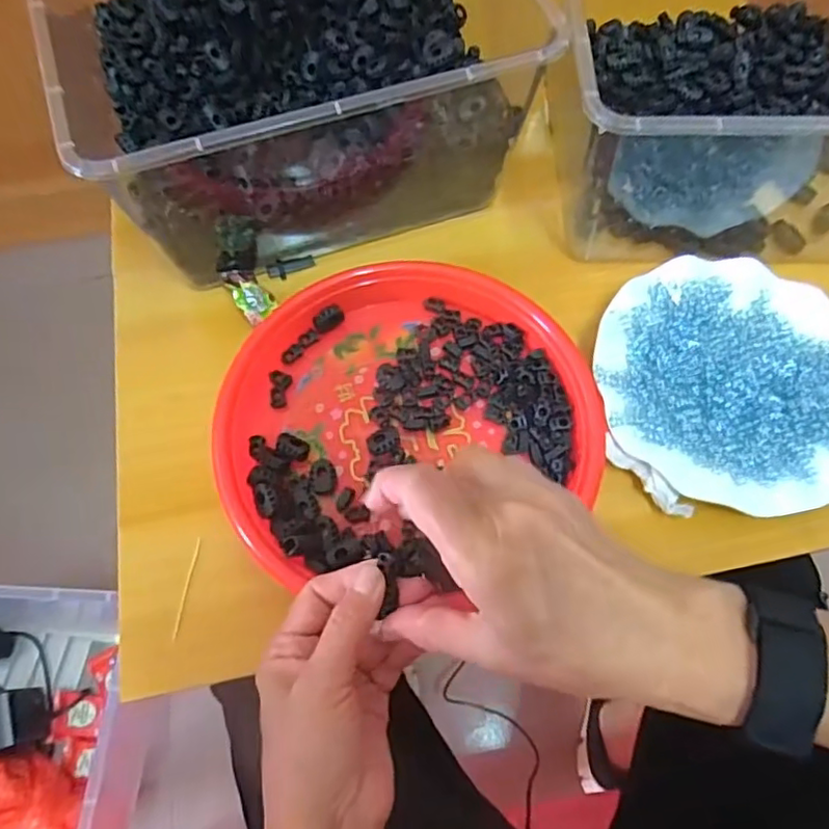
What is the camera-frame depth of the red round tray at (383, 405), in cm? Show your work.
Edge pixels: (213, 427), (607, 427)
Actual size parallel to the image plane ≈ 25.8 cm
Size in pixels = 607 − 213 = 394 px
Focal length ≈ 630 px
Depth = focal length × actual size / size in pixels = 630 × 25.8 / 394 = 41.3 cm
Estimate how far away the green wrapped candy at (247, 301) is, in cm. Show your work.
Edge pixels: (224, 273), (263, 320)
Actual size parallel to the image plane ≈ 4.4 cm
Size in pixels = √((263 − 224)² + (320 − 273)²) = 61 px
Depth = focal length × actual size / size in pixels = 630 × 4.4 / 61 = 45.4 cm
